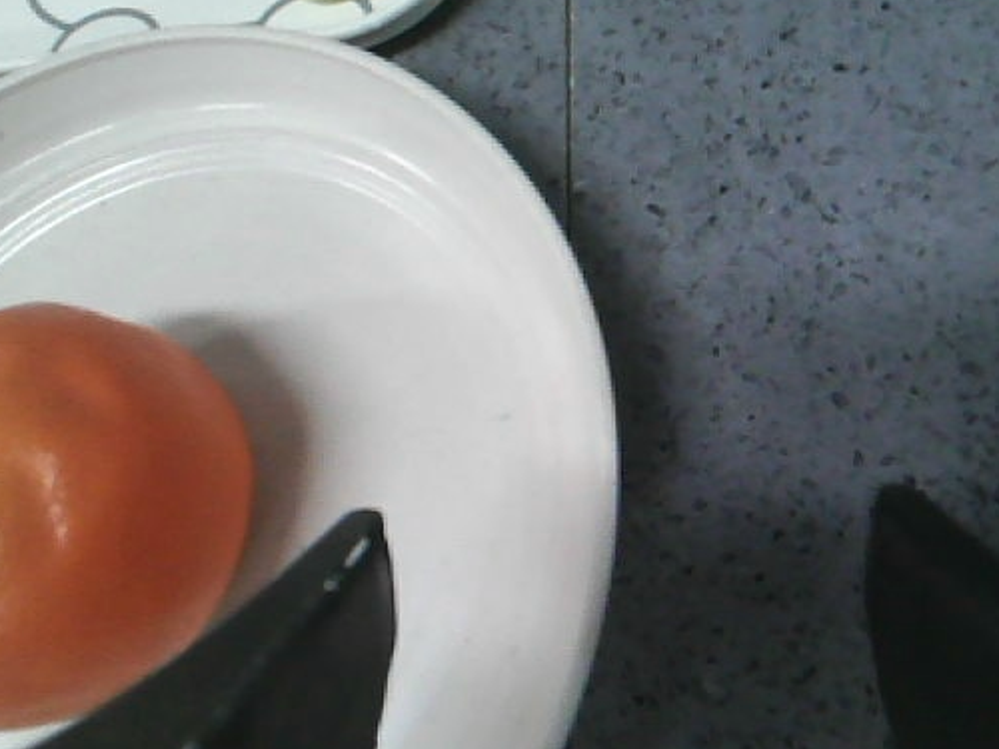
Someone directly behind the camera, looking where it looks, wants to face the orange at (118, 450). Should they turn left or right? left
If you ran np.fliplr on the photo, which side would the orange at (118, 450) appear on, right or left? right
One statement says the plate at (260, 194) is right of the image centre; another says it is left. Which should be rejected, the second or the first? the first
